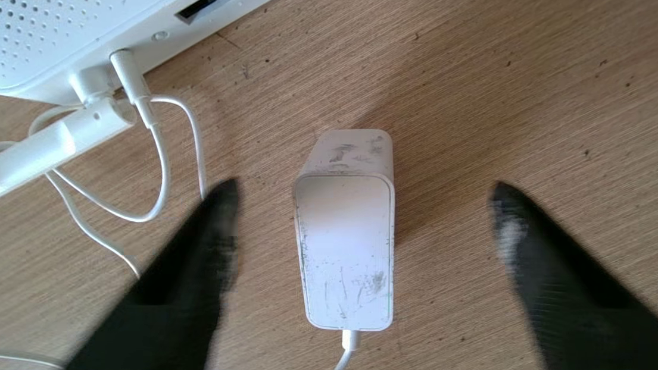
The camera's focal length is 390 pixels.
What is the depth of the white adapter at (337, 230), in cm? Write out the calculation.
Physical size ≈ 2.9 cm
Endpoints: (296, 230), (393, 230)
Size in the image = 393 - 296 = 97 px
Distance = focal length × physical size / size in the image = 390 × 2.9 / 97 = 11.7 cm
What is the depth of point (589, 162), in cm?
16.1
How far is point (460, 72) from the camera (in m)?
0.161
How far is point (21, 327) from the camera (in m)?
0.211
